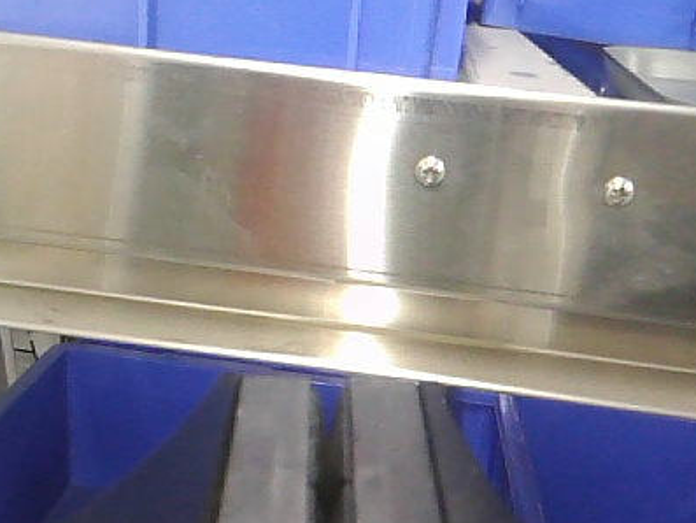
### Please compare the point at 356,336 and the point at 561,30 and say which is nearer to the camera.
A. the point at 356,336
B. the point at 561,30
A.

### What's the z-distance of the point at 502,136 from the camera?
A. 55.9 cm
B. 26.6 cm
B.

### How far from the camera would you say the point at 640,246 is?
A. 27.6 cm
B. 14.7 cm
A.

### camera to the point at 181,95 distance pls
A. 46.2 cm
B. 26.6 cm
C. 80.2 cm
B.

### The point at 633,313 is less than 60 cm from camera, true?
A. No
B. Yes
B.

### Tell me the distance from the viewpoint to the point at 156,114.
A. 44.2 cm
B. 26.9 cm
B.

